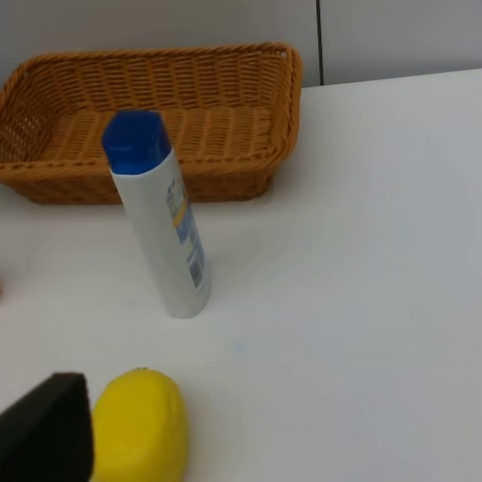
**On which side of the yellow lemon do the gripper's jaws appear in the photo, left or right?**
right

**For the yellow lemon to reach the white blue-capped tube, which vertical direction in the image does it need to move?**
up

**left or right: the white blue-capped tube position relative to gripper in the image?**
left

